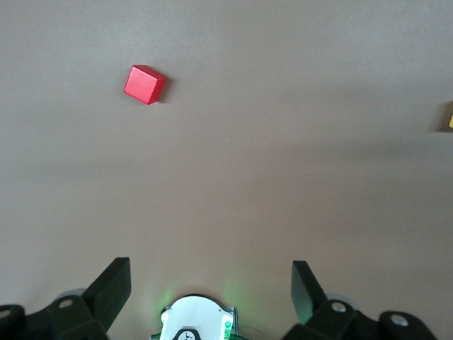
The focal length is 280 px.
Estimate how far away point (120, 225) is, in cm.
63.0
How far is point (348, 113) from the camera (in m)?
0.51
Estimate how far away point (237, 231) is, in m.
0.61
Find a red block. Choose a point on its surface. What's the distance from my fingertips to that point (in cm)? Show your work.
Where the fingertips would meet: pixel (211, 276), depth ≈ 16.4 cm
Red block: pixel (145, 83), depth ≈ 46.1 cm
Forward = object depth − fingertip depth = 46.1 − 16.4 = 29.7 cm
Right of the fingertips ≈ -13.0 cm
Down from the fingertips ≈ -21.3 cm
Distance = √(forward² + right² + down²) = √(29.7² + (-13.0)² + (-21.3)²) = 38.8 cm
